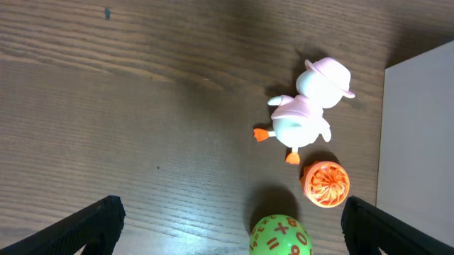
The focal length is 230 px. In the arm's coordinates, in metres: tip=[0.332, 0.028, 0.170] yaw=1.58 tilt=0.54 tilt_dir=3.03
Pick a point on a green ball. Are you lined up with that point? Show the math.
Green ball: pixel (279, 236)
Going straight down, the gripper lands at: (216, 168)
Gap right in the image ≈ 0.060 m
Gap up in the image ≈ -0.060 m
Image right, in the arm's axes = (cos(yaw), sin(yaw)) = (cos(1.58), sin(1.58)) = (-0.009, 1.000)
Image up, in the arm's axes = (-sin(yaw), cos(yaw)) = (-1.000, -0.009)
Move = gap right × image right + gap up × image up = 0.060 × (-0.009, 1.000) + (-0.060) × (-1.000, -0.009) = (0.059, 0.061) m
New position = tip + move = (0.332, 0.028) + (0.059, 0.061) = (0.391, 0.089) m
Length of the move = √(0.059² + 0.061²) = 0.085 m
Lined up (within 0.02 m)? 0.085 ≥ 0.02, so no
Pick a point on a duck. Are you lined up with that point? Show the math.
Duck: pixel (300, 124)
Going straight down, the gripper lands at: (216, 168)
Gap right in the image ≈ 0.083 m
Gap up in the image ≈ 0.049 m
Image right, in the arm's axes = (cos(yaw), sin(yaw)) = (cos(1.58), sin(1.58)) = (-0.009, 1.000)
Image up, in the arm's axes = (-sin(yaw), cos(yaw)) = (-1.000, -0.009)
Move = gap right × image right + gap up × image up = 0.083 × (-0.009, 1.000) + 0.049 × (-1.000, -0.009) = (-0.050, 0.083) m
New position = tip + move = (0.332, 0.028) + (-0.050, 0.083) = (0.282, 0.111) m
Length of the move = √((-0.050)² + 0.083²) = 0.097 m
Lined up (within 0.02 m)? 0.097 ≥ 0.02, so no
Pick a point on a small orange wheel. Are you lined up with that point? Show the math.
Small orange wheel: pixel (325, 180)
Going straight down, the gripper lands at: (216, 168)
Gap right in the image ≈ 0.122 m
Gap up in the image ≈ -0.011 m
Image right, in the arm's axes = (cos(yaw), sin(yaw)) = (cos(1.58), sin(1.58)) = (-0.009, 1.000)
Image up, in the arm's axes = (-sin(yaw), cos(yaw)) = (-1.000, -0.009)
Move = gap right × image right + gap up × image up = 0.122 × (-0.009, 1.000) + (-0.011) × (-1.000, -0.009) = (0.010, 0.122) m
New position = tip + move = (0.332, 0.028) + (0.010, 0.122) = (0.342, 0.150) m
Length of the move = √(0.010² + 0.122²) = 0.122 m
Lined up (within 0.02 m)? 0.122 ≥ 0.02, so no
